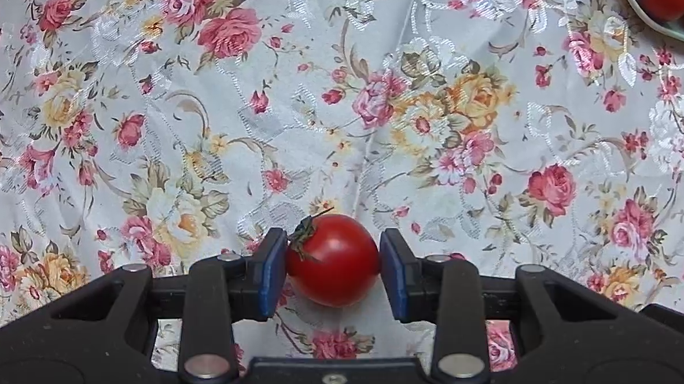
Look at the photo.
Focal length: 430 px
estimated width of the red cherry tomato seen at (335,262) ... 3.3 cm
the red cherry tomato seen at (335,262) camera distance ... 13.9 cm
